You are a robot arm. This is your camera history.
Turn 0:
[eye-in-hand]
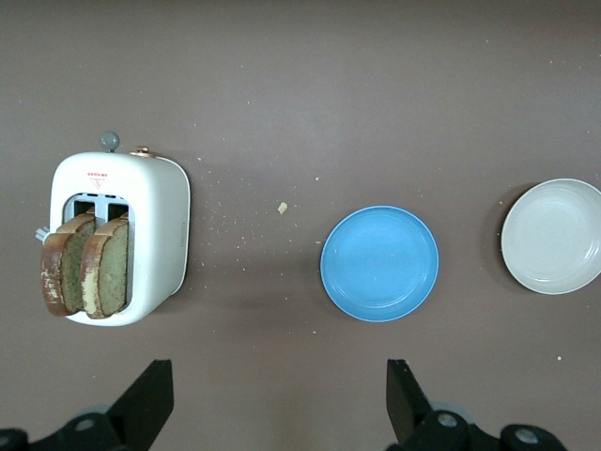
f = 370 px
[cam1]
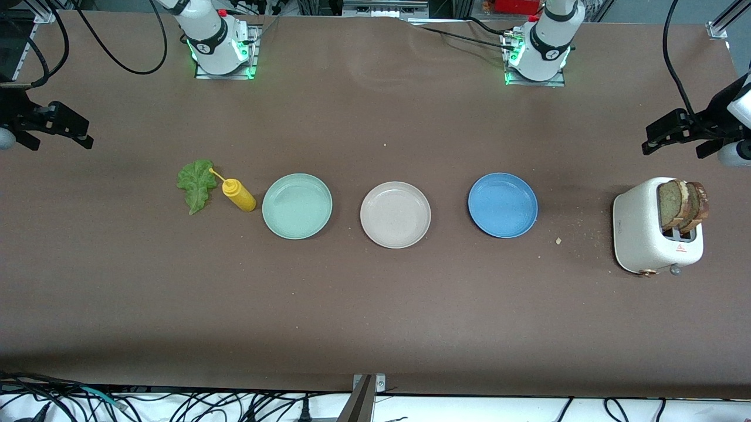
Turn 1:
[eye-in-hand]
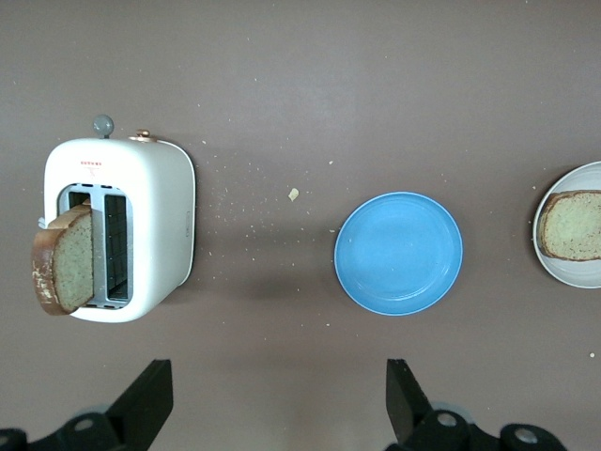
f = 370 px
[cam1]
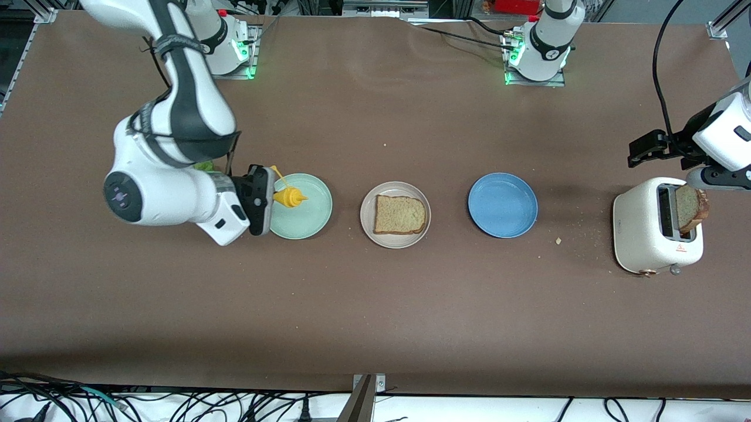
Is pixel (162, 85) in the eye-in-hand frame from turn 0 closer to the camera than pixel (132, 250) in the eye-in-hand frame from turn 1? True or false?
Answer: False
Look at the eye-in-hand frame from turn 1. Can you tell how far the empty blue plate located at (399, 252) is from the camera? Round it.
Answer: 58 centimeters
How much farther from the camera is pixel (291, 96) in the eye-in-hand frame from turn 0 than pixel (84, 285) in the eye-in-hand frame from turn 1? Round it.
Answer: 17 centimeters
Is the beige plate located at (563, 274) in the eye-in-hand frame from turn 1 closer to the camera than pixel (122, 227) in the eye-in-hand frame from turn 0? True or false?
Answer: False
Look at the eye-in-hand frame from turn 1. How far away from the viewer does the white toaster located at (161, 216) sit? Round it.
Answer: 44 centimeters
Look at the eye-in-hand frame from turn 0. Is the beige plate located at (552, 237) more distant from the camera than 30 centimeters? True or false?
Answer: True
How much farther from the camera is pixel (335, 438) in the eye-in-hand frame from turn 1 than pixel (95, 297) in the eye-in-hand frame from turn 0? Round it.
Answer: 27 centimeters
